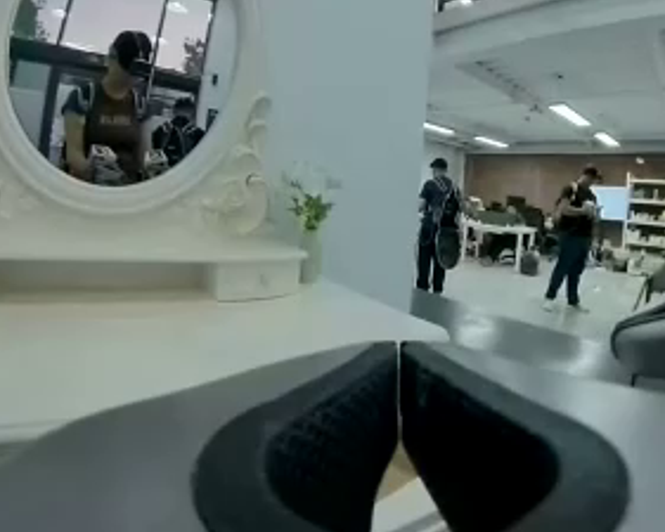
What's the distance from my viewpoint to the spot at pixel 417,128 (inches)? The spot at pixel 417,128 sits 42.0 inches from the camera.
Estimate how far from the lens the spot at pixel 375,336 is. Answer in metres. The camera sees the spot at pixel 375,336 at a depth of 0.584 metres.
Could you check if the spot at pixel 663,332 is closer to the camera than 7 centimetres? Nope
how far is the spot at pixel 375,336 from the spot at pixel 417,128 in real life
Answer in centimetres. Going straight from the spot at pixel 417,128 to the spot at pixel 375,336 covers 76.4 centimetres.
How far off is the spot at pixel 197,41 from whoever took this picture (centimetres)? From where the picture was taken, the spot at pixel 197,41 is about 63.6 centimetres away.
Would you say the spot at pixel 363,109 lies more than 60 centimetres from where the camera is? Yep
